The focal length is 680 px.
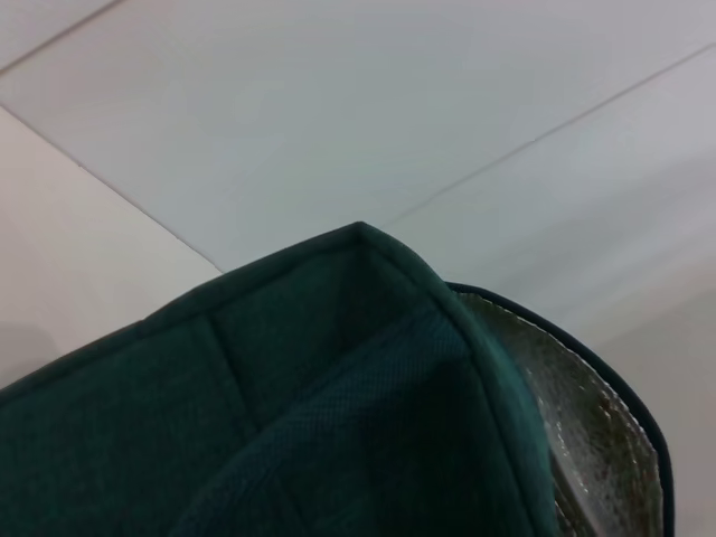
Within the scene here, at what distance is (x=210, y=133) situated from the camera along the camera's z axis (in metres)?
0.497

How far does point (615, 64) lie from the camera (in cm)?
61.3

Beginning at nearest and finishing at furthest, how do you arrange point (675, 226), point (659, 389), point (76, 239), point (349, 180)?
1. point (76, 239)
2. point (349, 180)
3. point (675, 226)
4. point (659, 389)

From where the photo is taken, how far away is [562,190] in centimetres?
80.0

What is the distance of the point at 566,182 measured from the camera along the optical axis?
2.581 feet

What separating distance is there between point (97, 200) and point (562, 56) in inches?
15.25

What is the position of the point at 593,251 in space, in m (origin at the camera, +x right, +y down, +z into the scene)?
(0.361, -0.030, 1.023)

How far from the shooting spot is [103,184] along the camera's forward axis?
501 millimetres

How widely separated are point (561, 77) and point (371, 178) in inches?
7.32

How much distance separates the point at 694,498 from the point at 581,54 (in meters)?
1.224

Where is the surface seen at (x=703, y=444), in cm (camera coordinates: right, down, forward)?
(75.4, 37.3, 147.4)

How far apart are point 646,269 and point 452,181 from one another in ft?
2.198

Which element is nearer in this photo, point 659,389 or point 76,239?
point 76,239

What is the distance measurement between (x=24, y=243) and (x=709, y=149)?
0.802 meters

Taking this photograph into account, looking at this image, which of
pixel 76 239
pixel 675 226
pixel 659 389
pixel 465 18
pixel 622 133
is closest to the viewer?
pixel 76 239

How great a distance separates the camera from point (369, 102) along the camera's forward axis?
0.533 meters

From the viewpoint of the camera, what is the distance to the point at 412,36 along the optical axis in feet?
1.595

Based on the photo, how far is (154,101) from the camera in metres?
0.450

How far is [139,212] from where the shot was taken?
1.774 ft

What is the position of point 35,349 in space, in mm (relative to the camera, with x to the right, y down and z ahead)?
(-147, 37, 320)

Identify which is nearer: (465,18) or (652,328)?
(465,18)

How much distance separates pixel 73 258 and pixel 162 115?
0.401ft

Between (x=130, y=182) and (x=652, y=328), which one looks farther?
(x=652, y=328)
